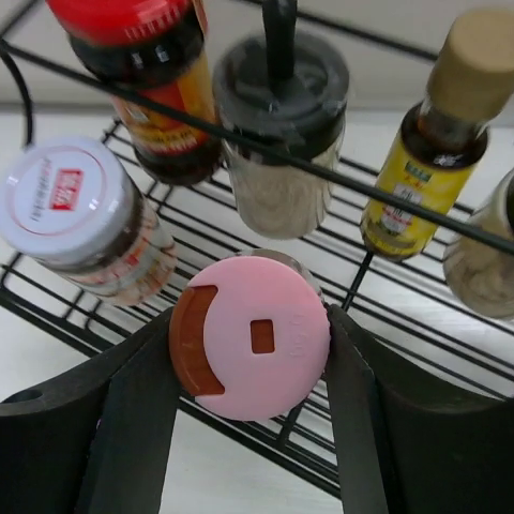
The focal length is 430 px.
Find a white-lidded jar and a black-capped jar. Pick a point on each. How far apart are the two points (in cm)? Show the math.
White-lidded jar: at (70, 209), depth ~ 18.9 cm
Black-capped jar: at (278, 119), depth ~ 18.3 cm
Gap across the image ~ 10.1 cm
Depth gap = 18.9 - 18.3 = 0.6 cm
Total distance = sqrt(gap across the image**2 + depth gap**2) = sqrt(10.1**2 + 0.6**2) = 10.1 cm
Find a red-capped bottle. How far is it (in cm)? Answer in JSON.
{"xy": [140, 64], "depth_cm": 19.1}
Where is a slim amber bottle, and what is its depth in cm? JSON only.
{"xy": [450, 140], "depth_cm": 16.8}
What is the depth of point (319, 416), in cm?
37.0
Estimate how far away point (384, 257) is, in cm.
26.3
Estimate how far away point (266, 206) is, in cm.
24.9
